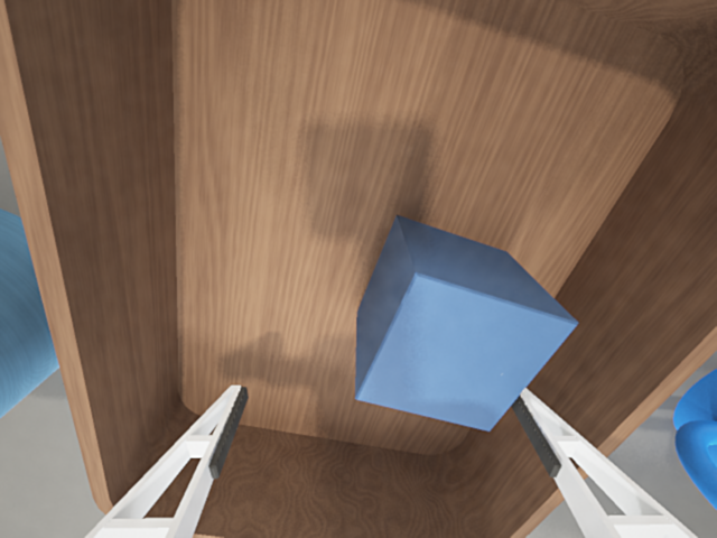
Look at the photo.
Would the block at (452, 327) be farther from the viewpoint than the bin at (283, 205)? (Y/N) N
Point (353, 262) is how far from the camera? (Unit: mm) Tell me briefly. About 125 mm.
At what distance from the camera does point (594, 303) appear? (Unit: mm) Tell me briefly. I'd say 112 mm.
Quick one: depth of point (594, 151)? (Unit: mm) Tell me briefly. I'd estimate 105 mm.
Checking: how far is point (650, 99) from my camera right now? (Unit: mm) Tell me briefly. About 98 mm.
